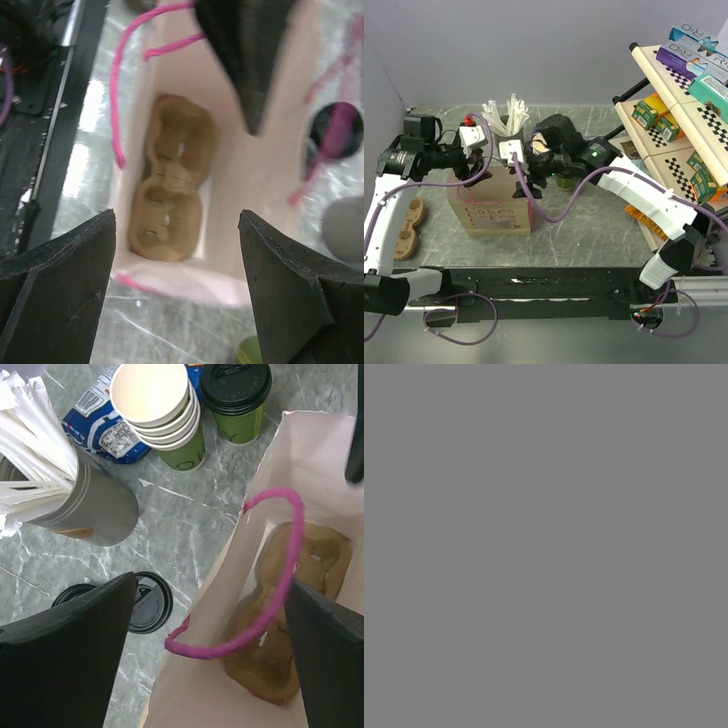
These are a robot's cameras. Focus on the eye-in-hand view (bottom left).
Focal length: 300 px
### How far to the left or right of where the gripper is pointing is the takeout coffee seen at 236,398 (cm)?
Best guess: 2.1 cm right.

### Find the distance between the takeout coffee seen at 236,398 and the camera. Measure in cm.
Its depth is about 34.8 cm.

